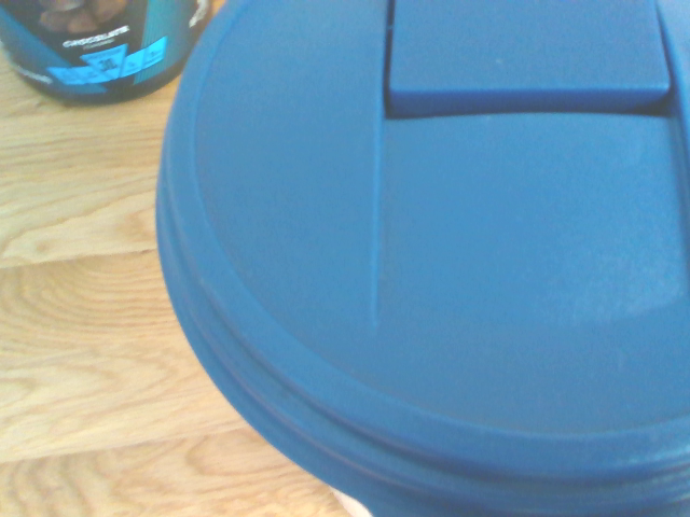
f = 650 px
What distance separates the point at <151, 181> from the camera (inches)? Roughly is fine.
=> Around 14 inches.
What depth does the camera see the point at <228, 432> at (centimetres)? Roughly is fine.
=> Around 29 centimetres.
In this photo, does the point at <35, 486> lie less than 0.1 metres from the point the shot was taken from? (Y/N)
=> N.
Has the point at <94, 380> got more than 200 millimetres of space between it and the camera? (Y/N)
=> Y.
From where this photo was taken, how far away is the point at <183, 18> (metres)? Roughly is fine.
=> Around 0.36 metres.
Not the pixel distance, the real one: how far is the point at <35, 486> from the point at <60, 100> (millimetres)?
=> Around 209 millimetres.
